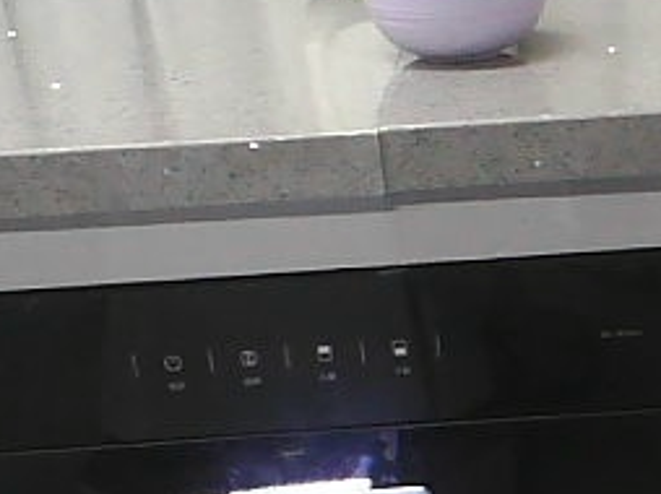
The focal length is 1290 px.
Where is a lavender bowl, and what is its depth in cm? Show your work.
Position in the image: (469, 9)
Edges: (369, 14), (541, 4)
Apparent span = √((541 - 369)² + (14 - 4)²) = 172 px
Physical span ≈ 11.5 cm
Depth = focal length × physical span / apparent span = 1290 × 11.5 / 172 = 86.2 cm
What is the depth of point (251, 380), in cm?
81.8
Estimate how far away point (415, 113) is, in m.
0.771
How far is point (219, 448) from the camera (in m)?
0.836
